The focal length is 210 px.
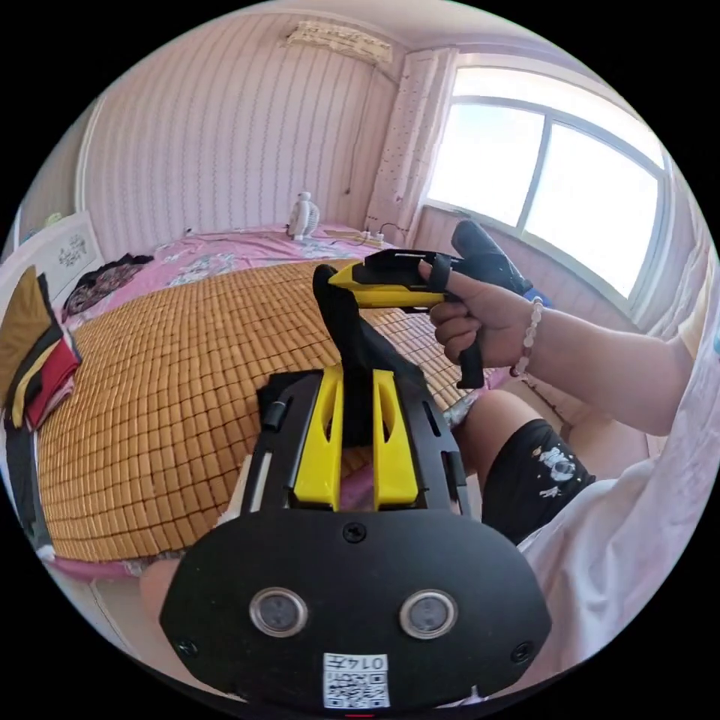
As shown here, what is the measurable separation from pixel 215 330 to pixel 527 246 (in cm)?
227.4

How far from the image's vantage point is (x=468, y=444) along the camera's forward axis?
0.535 meters

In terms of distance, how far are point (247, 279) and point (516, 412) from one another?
1.120 meters

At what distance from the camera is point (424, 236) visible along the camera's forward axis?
2060mm

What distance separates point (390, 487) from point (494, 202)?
260.8 cm

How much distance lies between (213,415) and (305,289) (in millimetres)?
631

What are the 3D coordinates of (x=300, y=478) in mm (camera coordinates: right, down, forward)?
(-21, 38, 65)

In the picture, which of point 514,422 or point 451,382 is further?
point 451,382

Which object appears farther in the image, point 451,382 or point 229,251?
point 229,251

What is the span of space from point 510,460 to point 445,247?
2219mm

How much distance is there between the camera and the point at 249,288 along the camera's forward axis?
0.768 meters

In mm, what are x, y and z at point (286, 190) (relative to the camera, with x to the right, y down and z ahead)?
(-823, -1906, 1708)

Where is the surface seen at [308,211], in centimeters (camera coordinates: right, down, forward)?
(-39.1, -113.3, 126.1)

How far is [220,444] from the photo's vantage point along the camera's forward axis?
1.101 feet

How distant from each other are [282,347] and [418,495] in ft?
1.855

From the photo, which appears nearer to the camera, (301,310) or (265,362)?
(265,362)

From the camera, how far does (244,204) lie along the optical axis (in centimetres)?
158.0

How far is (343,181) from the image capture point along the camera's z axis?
1923 millimetres

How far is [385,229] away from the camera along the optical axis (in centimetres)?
219.8

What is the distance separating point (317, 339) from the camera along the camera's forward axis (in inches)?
24.21

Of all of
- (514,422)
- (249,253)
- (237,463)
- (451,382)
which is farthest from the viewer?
(249,253)

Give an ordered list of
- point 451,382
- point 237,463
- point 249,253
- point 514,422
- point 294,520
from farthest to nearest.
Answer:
point 249,253 → point 451,382 → point 514,422 → point 237,463 → point 294,520

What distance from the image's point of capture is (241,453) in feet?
1.099
